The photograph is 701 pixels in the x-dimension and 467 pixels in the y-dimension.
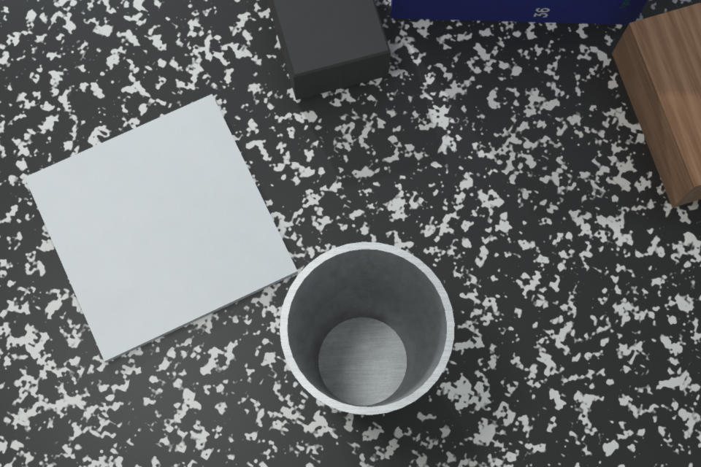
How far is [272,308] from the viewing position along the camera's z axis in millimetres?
568

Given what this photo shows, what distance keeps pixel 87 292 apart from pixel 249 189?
9.4cm

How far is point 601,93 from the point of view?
0.60 metres

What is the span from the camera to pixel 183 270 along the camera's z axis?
0.57 metres

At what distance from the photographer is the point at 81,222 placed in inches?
22.56

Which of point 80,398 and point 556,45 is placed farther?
point 556,45

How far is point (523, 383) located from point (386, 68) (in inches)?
6.76

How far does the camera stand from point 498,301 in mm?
570

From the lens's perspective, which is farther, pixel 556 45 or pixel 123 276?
pixel 556 45

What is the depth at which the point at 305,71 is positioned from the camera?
0.56 metres

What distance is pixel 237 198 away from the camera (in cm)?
57.7

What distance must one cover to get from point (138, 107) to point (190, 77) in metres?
0.03

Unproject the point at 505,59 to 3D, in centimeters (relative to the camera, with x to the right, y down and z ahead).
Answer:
(8.1, -9.1, 60.1)

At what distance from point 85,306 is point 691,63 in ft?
1.04

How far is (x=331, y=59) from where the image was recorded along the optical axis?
1.854 feet

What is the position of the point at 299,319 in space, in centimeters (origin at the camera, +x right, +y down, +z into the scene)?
(-2.2, 3.7, 48.7)
